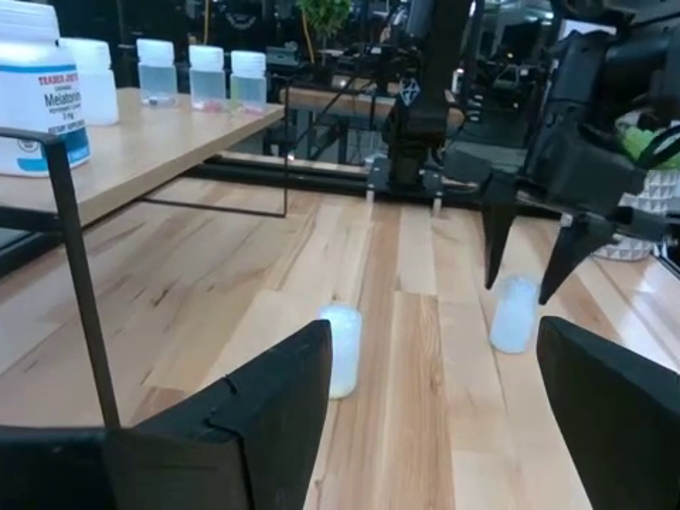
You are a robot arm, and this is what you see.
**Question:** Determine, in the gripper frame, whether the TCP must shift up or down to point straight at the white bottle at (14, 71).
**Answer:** Up.

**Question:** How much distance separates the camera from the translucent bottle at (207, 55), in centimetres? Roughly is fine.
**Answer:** About 43 cm.

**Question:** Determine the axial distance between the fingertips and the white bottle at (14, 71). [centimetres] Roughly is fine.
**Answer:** About 14 cm.

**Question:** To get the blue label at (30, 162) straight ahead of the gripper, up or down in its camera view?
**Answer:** Up.

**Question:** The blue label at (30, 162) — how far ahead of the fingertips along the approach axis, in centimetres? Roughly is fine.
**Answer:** About 14 cm.

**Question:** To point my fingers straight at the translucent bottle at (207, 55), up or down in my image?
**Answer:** Up.

